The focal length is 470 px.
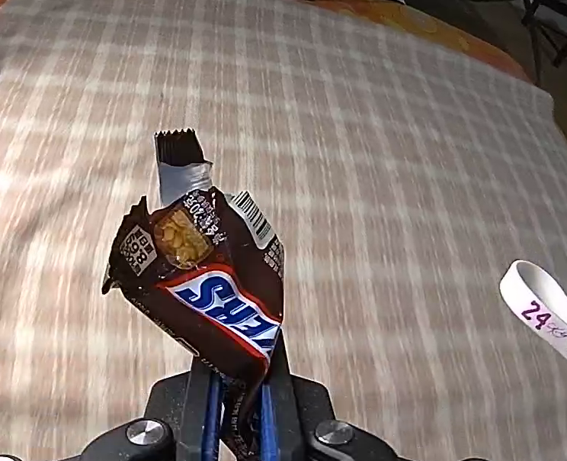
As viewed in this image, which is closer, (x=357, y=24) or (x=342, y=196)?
(x=342, y=196)

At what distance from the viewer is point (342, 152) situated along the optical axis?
1.158ft

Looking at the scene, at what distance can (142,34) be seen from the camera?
360 mm

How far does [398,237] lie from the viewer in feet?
1.057

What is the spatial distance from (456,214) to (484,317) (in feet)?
0.290

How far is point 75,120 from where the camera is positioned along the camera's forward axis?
0.949ft

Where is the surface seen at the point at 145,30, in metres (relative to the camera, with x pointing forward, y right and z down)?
(0.364, -0.115, -0.171)

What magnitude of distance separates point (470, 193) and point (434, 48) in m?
0.213

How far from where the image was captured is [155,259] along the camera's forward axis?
9.4 centimetres

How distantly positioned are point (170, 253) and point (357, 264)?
21.4 cm

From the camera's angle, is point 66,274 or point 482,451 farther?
point 482,451

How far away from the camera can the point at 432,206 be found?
13.90 inches

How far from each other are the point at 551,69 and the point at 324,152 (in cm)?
162.0

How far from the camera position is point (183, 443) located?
0.242 ft

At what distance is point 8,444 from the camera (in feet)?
0.575

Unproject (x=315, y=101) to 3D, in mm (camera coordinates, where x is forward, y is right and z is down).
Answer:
(377, 27, -105)

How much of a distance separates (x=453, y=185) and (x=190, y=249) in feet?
1.068

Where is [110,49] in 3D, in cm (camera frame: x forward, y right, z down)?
(33.8, -13.6, -14.5)

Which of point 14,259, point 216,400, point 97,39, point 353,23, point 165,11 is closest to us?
point 216,400

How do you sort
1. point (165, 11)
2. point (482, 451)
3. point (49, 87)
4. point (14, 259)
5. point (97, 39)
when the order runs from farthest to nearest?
1. point (165, 11)
2. point (97, 39)
3. point (49, 87)
4. point (482, 451)
5. point (14, 259)

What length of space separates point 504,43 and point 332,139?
1.495 meters

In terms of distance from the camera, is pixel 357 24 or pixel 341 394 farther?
pixel 357 24

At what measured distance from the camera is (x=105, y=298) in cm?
23.1
